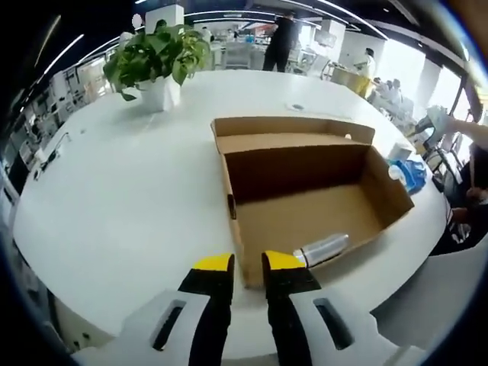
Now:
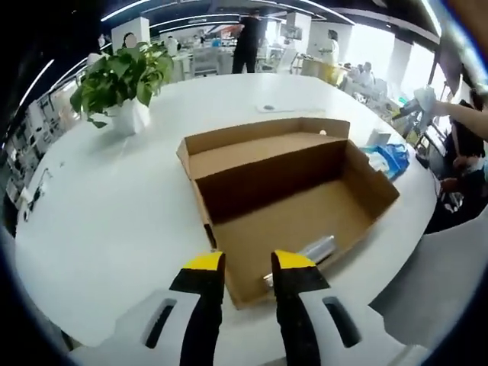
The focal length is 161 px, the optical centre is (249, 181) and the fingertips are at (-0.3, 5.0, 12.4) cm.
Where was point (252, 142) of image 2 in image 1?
[281, 133]
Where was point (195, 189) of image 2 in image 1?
[223, 163]
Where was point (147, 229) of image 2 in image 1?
[166, 201]
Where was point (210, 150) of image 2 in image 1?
[238, 135]
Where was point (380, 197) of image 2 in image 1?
[394, 206]
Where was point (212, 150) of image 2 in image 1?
[240, 135]
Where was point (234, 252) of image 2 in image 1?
[251, 233]
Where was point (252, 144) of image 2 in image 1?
[280, 135]
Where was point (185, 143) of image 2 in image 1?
[215, 124]
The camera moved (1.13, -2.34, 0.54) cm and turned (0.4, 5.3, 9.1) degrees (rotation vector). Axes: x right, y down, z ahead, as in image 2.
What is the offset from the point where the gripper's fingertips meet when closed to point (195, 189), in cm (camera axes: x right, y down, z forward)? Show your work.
In image 1: (223, 163)
Lens distortion: small
With the camera's turn undone = (223, 163) rotated by (-0.4, -5.3, -9.1) degrees = (205, 169)
Parallax in y = 169 − 189 = -20 px
Pixels from centre = 169 − 181 = -12 px
Depth = (focal length × move down − pixels from centre × move ahead) ÷ parallax = (161 × (-2.34) − (-12) × 0.54) ÷ (-20) = (-376.74 − (-6.48)) ÷ (-20) = -370.26 ÷ (-20) = 18.5 cm
Right of the camera ≈ -6.5 cm
Down from the camera ≈ 0.9 cm
Offset = (right, down, depth) − fingertips = (-6.5, 0.9, 18.5) − (-0.3, 5.0, 12.4) = (-6.2, -4.1, 6.1) cm
Between the fingers? no
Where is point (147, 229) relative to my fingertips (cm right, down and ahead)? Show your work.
In image 1: (166, 201)
Lens distortion: too large to triangulate
Estimated depth ≈ 23.0 cm
Right of the camera ≈ -17.7 cm
Down from the camera ≈ 8.2 cm
Offset = (right, down, depth) − fingertips = (-17.7, 8.2, 23.0) − (-0.3, 5.0, 12.4) = (-17.4, 3.2, 10.6) cm
Between the fingers? no
